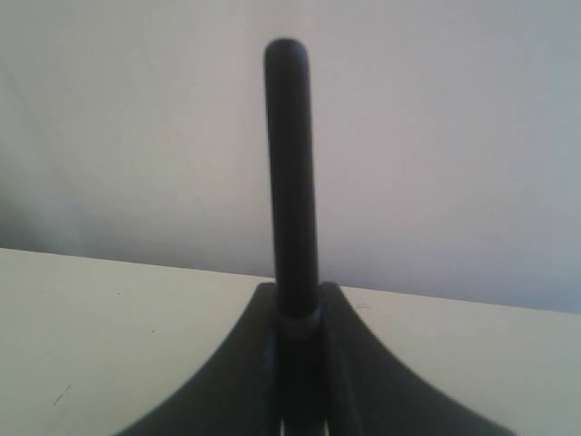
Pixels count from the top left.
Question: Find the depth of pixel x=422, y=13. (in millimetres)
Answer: about 515 mm

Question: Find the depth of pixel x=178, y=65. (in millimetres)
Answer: about 673 mm

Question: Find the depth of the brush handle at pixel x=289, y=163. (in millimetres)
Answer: about 87 mm

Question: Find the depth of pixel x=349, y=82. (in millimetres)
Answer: about 584 mm

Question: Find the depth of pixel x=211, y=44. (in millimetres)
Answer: about 635 mm

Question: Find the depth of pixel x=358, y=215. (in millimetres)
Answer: about 682 mm

